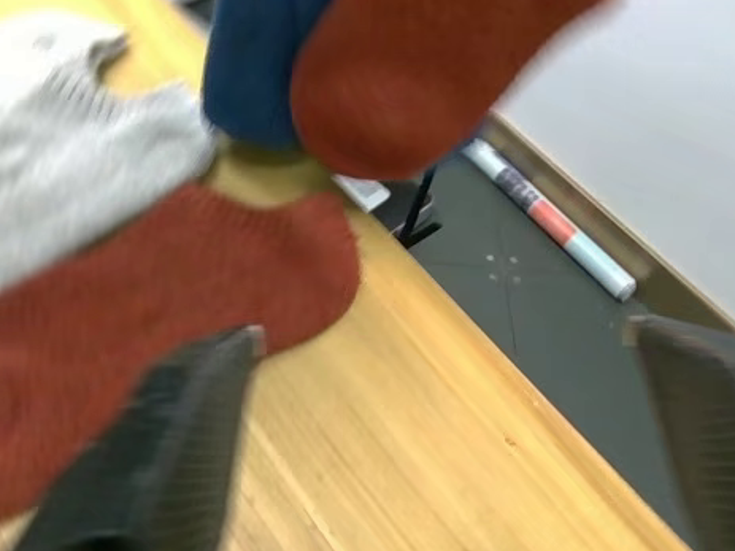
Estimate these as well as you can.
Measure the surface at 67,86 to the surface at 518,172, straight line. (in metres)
Looks like 0.993 m.
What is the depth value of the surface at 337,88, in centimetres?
Estimated at 23.9 cm.
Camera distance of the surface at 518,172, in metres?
It's 1.190 m away.
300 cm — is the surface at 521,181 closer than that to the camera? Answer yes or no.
yes
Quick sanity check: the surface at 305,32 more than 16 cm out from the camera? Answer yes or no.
yes
